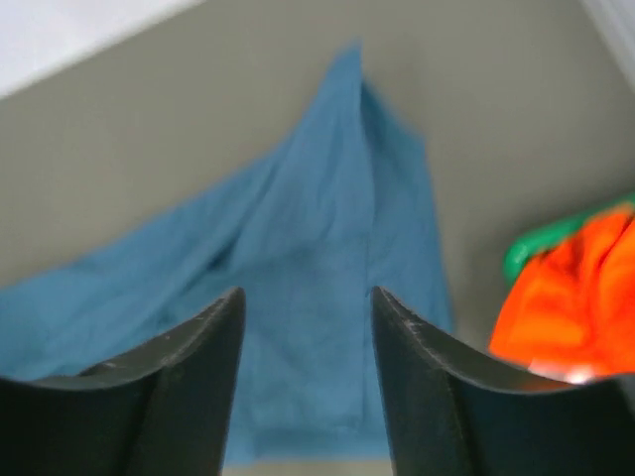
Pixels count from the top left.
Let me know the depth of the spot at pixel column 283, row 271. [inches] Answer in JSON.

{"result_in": 14.1}

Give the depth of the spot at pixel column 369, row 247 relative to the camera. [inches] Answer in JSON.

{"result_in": 13.7}

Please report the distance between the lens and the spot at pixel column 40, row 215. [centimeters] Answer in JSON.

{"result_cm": 41.4}

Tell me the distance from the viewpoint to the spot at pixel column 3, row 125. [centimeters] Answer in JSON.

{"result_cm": 43.8}

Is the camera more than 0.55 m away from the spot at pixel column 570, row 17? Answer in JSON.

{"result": false}

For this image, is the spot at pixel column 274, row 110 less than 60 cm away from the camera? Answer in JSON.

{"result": true}

